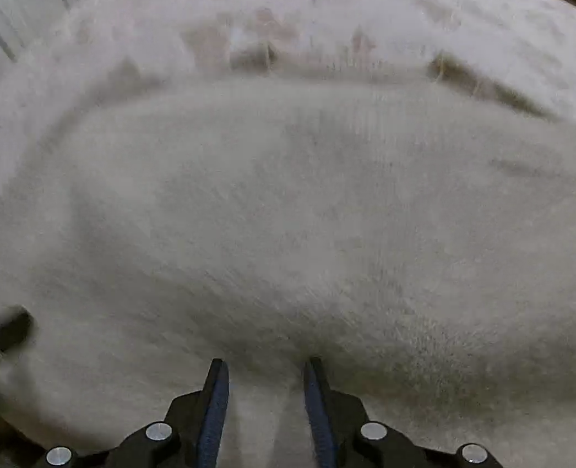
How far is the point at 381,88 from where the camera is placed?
218 millimetres

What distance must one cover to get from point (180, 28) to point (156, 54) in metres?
0.06

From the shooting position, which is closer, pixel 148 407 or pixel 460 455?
pixel 460 455

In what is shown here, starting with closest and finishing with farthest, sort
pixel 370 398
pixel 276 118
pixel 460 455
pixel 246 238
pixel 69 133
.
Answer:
pixel 460 455 → pixel 370 398 → pixel 246 238 → pixel 276 118 → pixel 69 133

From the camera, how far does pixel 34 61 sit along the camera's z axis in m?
0.39

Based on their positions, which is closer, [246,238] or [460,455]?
[460,455]

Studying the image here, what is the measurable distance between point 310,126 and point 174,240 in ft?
0.35

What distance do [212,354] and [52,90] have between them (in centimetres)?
38.0

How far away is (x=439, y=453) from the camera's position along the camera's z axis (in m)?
0.07

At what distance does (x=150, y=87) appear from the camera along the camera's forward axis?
0.27 m

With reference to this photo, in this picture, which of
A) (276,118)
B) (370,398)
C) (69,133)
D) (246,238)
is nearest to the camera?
(370,398)

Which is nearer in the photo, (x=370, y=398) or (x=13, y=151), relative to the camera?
(x=370, y=398)

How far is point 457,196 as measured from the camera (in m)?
0.17

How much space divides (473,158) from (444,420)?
0.481 feet

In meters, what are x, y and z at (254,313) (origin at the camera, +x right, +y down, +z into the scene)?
(-0.016, 0.038, 0.157)

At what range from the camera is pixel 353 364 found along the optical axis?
140 millimetres

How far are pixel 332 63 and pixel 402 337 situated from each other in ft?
0.71

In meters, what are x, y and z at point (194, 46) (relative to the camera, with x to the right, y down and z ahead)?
(-0.090, -0.195, 0.299)

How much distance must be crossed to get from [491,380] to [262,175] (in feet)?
0.53

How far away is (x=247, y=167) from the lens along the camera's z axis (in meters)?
0.20

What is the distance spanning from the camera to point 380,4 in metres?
0.32

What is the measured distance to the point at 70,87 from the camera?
0.994 ft

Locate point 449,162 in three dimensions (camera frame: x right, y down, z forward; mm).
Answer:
(93, -44, 179)
